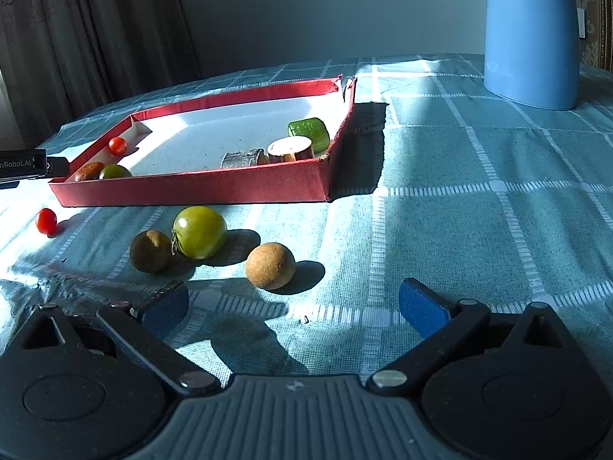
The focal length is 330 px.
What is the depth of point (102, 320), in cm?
7.6
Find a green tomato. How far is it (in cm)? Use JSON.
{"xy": [199, 227], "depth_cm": 19.9}
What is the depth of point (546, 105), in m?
0.314
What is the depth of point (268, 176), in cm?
23.0
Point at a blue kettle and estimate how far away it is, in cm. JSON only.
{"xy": [532, 36], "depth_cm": 28.2}
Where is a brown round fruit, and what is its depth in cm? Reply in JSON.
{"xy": [269, 267], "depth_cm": 16.7}
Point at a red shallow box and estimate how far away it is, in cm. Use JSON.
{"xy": [179, 142], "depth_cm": 38.7}
